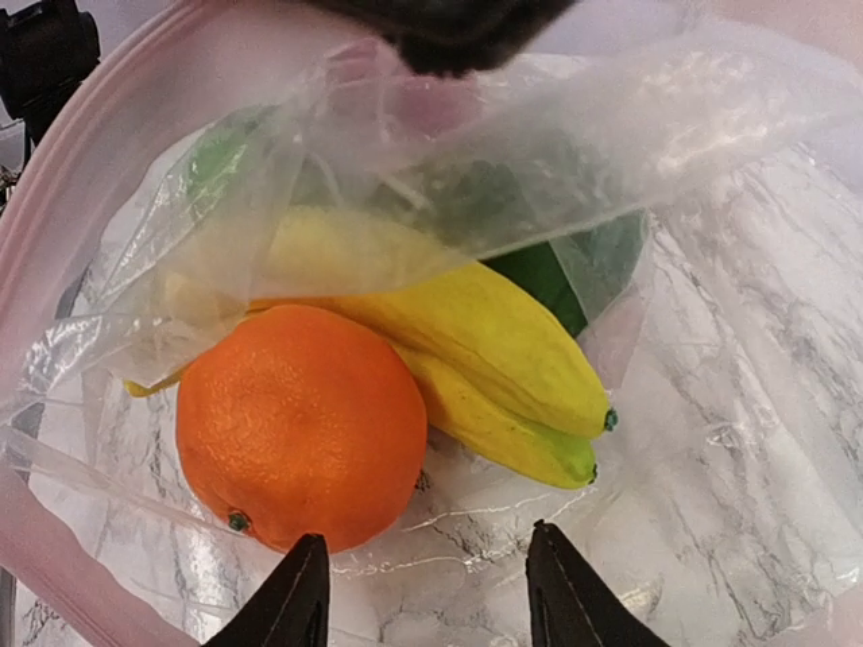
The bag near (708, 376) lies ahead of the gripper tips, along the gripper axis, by 3.9 inches.
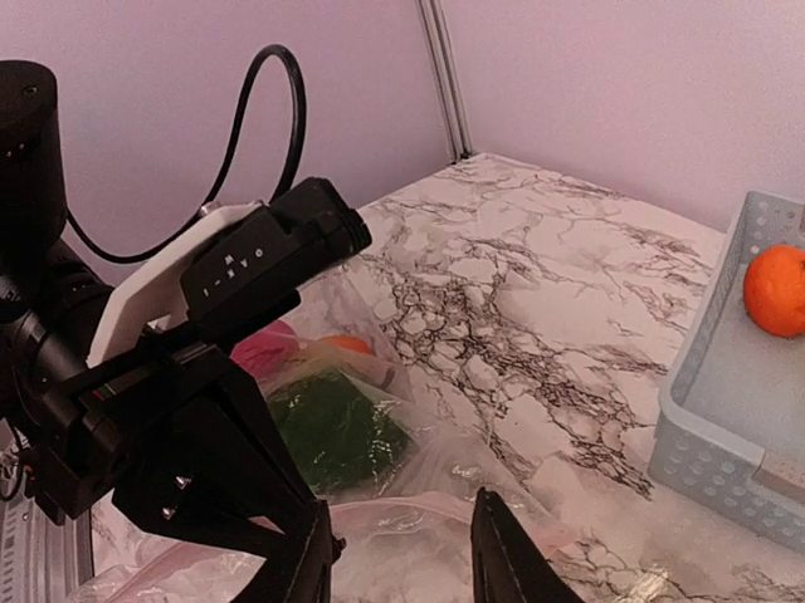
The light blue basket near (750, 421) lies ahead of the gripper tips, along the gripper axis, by 3.9 inches.
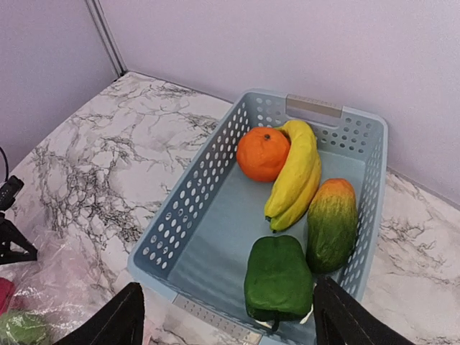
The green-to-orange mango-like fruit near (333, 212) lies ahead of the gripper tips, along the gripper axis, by 5.5 inches.
